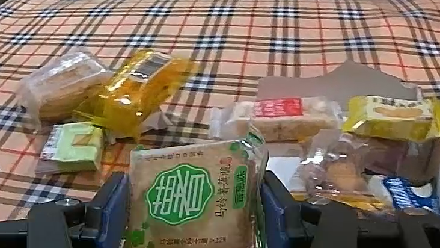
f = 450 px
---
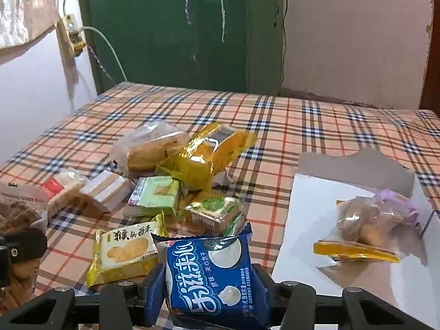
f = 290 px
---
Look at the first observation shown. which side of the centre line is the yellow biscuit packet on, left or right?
right
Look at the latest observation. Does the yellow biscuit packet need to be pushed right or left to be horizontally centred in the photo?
right
